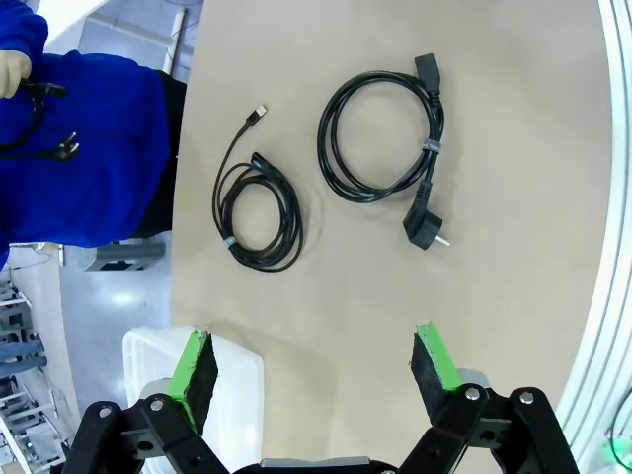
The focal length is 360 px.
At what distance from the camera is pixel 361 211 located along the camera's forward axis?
0.410 meters

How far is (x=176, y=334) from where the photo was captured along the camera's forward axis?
479mm

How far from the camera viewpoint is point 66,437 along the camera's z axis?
3.485m

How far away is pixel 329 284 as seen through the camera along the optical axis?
437 millimetres

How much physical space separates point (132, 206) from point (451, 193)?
1.929 feet

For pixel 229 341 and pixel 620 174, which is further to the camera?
pixel 229 341

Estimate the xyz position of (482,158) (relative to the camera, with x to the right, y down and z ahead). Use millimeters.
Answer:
(176, -91, 341)

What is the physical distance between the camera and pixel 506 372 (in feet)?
1.123

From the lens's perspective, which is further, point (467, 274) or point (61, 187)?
point (61, 187)

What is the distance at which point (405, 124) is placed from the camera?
37.7 cm

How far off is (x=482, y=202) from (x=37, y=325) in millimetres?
4776

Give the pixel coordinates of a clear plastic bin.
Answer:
(236, 380)

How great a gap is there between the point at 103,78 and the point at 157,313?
1725mm

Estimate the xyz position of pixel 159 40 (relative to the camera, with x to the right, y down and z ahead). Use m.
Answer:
(-0.908, -1.193, 1.724)

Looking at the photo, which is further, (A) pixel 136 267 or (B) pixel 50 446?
(B) pixel 50 446

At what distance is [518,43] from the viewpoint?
0.998 feet

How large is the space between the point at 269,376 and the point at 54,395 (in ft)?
15.276

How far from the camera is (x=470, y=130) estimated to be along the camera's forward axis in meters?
0.344
